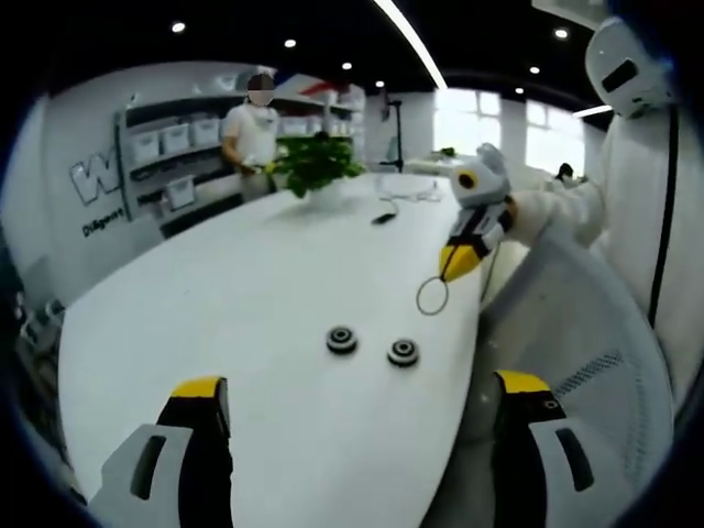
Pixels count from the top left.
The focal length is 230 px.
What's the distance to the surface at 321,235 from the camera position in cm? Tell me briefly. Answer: Looks like 68.7 centimeters.
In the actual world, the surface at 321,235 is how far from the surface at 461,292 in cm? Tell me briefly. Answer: They're about 43.1 centimeters apart.
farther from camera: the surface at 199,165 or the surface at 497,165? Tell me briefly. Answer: It would be the surface at 199,165.
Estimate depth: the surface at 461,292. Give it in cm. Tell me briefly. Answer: Somewhere near 41.8 centimeters.
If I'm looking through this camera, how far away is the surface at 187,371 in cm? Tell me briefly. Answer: About 26.3 centimeters.
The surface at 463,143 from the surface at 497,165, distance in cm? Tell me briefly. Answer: Straight line: 515.0 centimeters.
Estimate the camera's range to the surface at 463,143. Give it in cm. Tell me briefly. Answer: Somewhere near 415.3 centimeters.
